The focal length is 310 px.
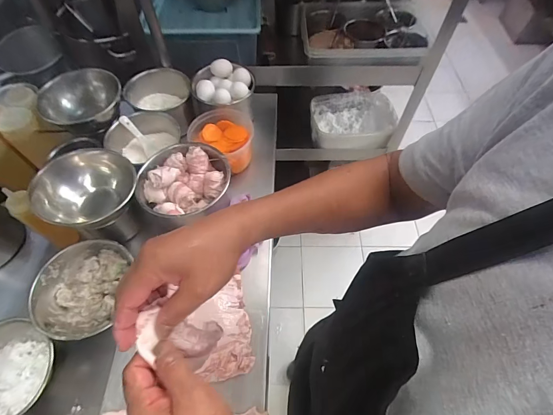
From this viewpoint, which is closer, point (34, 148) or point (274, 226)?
point (274, 226)

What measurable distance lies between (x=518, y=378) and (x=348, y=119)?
1.160 metres

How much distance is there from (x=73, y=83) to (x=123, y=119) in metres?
0.125

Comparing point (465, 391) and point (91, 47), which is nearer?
point (465, 391)

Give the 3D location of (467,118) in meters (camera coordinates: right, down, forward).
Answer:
(0.181, -0.084, 0.297)

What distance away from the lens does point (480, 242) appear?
0.212m

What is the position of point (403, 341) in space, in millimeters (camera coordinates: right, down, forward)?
(95, 100, 235)

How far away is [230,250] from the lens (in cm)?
30.1

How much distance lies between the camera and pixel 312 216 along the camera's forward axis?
371mm

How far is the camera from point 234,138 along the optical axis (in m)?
0.726

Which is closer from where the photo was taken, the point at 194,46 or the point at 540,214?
the point at 540,214

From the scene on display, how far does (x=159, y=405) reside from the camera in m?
0.266

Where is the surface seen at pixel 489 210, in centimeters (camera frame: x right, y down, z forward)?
(15.0, 0.2, 22.0)

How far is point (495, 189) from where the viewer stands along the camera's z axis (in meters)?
0.224

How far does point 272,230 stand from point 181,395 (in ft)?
0.569

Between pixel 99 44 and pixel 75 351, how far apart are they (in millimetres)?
729

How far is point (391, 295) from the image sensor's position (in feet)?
0.918

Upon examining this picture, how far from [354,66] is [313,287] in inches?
35.36

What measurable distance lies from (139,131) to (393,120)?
85.8 cm

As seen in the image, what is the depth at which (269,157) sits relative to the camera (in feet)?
2.906

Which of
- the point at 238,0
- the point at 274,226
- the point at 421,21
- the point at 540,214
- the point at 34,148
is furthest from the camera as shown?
the point at 421,21

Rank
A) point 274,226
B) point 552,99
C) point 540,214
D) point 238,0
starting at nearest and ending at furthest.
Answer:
point 540,214, point 552,99, point 274,226, point 238,0

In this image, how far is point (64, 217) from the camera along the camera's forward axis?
54.0cm
